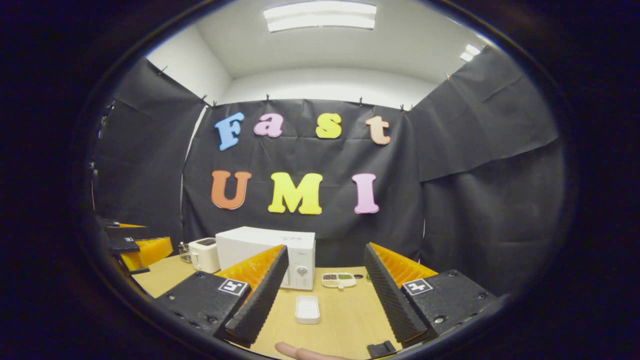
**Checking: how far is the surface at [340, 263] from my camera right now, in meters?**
0.928 m

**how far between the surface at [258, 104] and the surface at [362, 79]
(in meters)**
1.239 m

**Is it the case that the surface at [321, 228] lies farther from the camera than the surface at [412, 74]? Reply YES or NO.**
NO

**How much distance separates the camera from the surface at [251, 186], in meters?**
1.019 m

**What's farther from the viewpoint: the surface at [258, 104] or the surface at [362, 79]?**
The surface at [362, 79]

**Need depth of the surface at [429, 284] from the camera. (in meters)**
0.056 m

